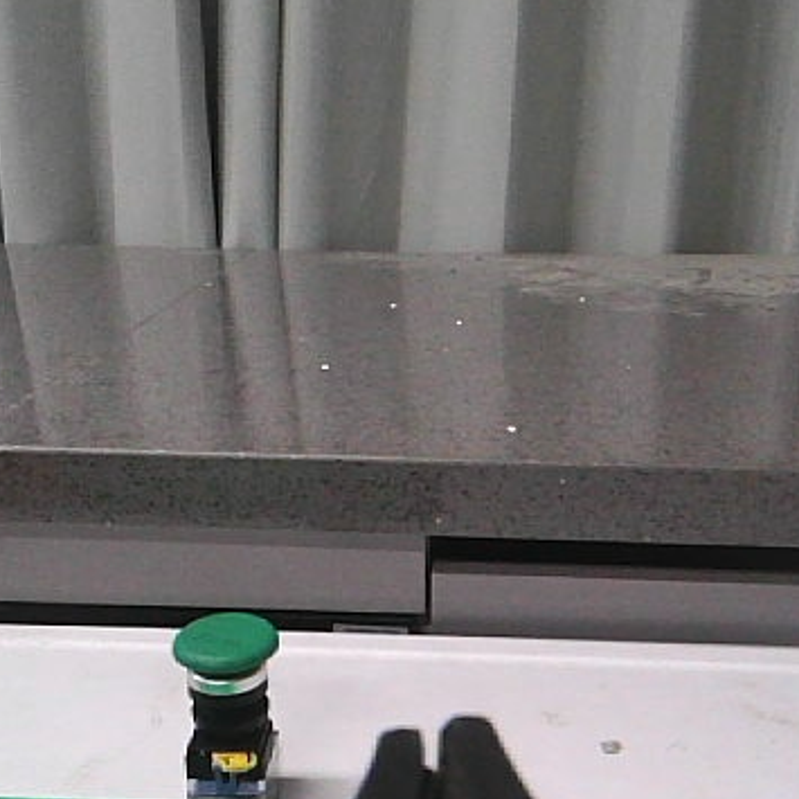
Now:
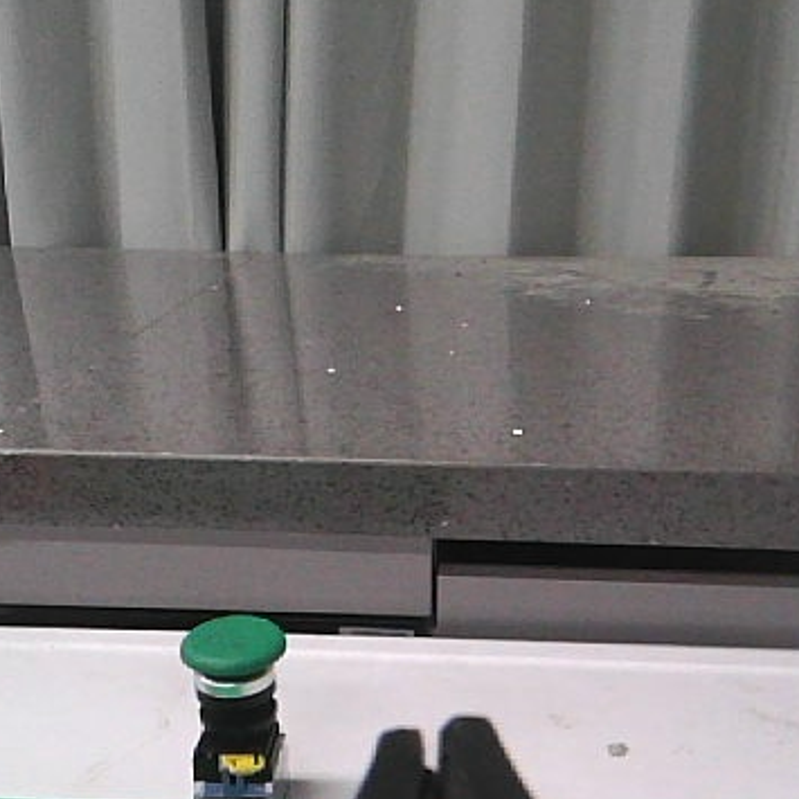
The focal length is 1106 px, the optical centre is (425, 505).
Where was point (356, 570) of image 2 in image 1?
[350, 567]
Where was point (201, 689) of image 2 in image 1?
[193, 687]
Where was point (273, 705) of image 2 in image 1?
[265, 703]
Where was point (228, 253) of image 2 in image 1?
[222, 250]
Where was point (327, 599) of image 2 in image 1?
[320, 597]
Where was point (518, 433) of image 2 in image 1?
[513, 430]
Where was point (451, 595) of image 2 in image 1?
[445, 592]
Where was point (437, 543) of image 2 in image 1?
[431, 540]
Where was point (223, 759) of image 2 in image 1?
[216, 757]
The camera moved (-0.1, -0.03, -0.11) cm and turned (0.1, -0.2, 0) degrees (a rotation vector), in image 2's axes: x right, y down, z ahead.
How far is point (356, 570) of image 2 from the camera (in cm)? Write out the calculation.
Same point in image 1: (350, 567)
Lens distortion: small
With the camera's turn undone = (350, 567) rotated by (-0.1, 0.2, 0) degrees = (354, 569)
Shift in x = 354 - 356 = -2 px, too small to triangulate
Depth ~ 56.2 cm
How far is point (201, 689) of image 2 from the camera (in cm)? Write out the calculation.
Same point in image 1: (193, 687)
Lens distortion: small
With the camera's turn undone = (193, 687) rotated by (-0.1, 0.2, 0) degrees = (197, 689)
Shift in x = 197 - 201 = -4 px, too small to triangulate
Depth ~ 40.0 cm
